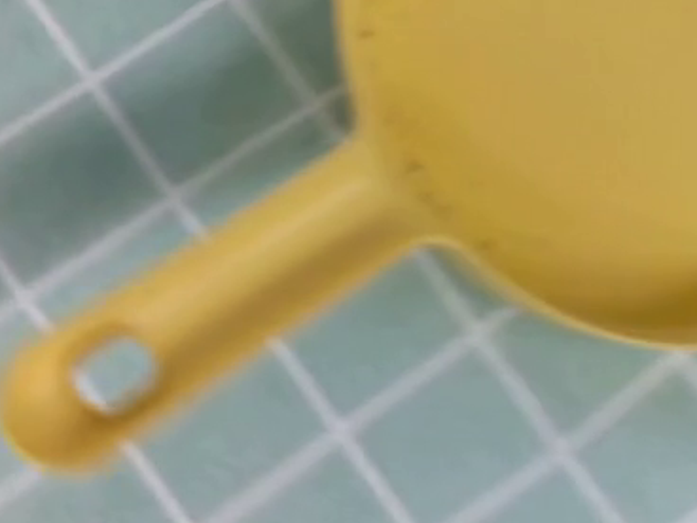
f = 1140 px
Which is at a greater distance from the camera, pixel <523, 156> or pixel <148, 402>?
pixel <523, 156>
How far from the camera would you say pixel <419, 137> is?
34.6 cm
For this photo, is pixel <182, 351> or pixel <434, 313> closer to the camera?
pixel <182, 351>
